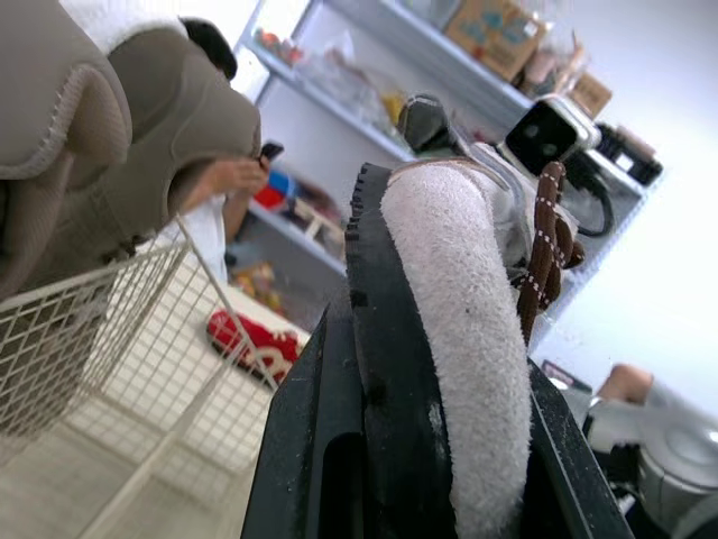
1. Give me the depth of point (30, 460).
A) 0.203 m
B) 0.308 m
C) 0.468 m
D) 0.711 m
B
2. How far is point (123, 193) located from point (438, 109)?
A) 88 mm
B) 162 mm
B
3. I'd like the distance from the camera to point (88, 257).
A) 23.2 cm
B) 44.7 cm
A
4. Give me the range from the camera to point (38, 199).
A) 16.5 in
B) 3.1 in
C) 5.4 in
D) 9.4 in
C
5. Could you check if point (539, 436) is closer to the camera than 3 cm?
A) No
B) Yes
A
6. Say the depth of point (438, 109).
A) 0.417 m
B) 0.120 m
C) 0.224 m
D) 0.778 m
C
